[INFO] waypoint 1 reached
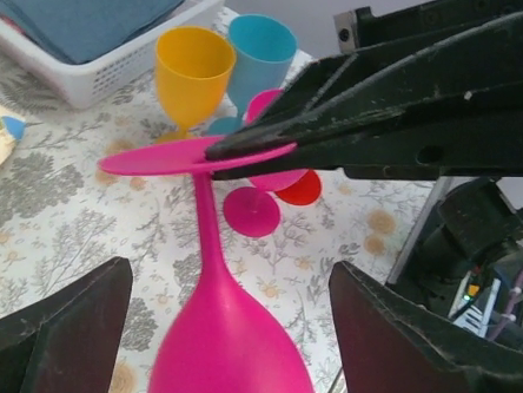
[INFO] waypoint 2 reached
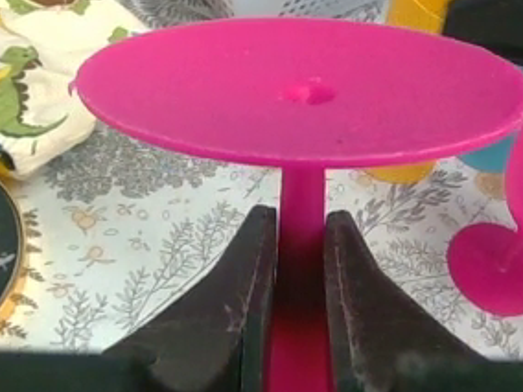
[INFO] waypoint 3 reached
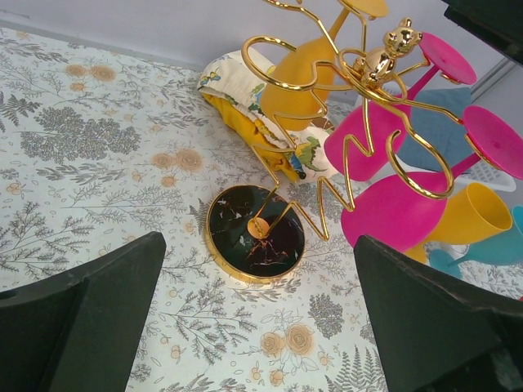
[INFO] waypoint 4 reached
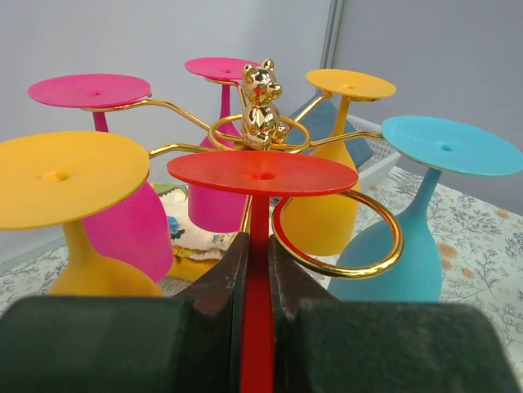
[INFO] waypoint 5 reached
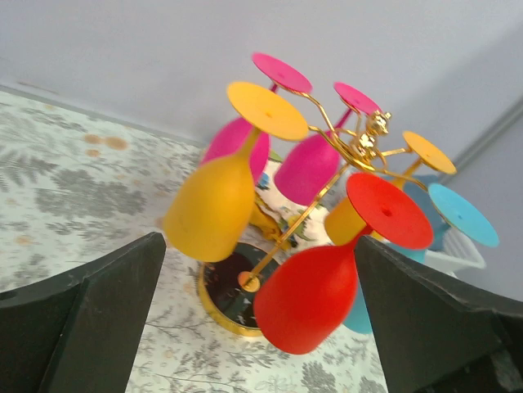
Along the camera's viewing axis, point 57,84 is 0.598 meters out.
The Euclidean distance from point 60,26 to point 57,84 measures 0.112 meters.
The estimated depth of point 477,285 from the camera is 0.844 meters.
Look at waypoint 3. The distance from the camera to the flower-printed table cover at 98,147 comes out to 0.460 meters.
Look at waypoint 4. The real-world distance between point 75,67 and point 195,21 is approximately 0.219 meters.
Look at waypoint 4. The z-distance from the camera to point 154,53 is 0.518 meters.
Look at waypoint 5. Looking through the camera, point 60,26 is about 0.529 meters away.
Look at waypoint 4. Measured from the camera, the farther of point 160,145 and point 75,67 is point 160,145.
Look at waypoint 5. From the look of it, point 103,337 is 0.095 meters from the camera.
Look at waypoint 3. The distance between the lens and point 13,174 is 0.394 meters.
